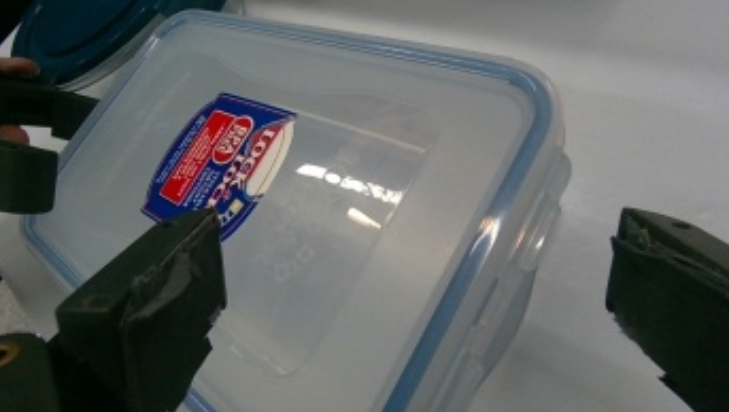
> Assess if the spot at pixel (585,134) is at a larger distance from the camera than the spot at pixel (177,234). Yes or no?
yes
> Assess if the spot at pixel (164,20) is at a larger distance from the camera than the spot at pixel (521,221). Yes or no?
yes
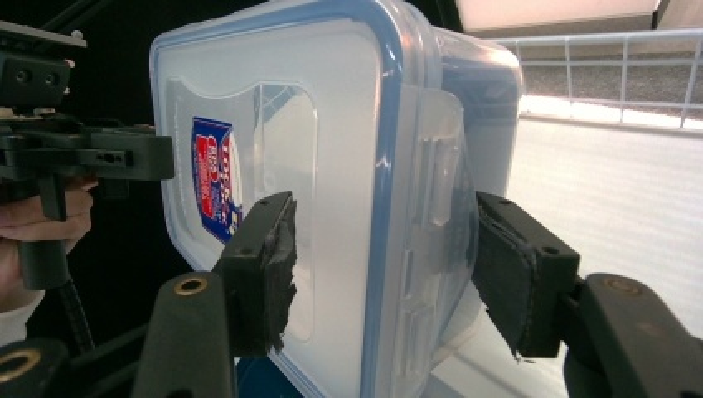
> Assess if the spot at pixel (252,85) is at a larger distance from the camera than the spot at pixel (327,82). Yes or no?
yes
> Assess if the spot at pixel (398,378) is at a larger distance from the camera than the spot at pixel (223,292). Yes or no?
yes
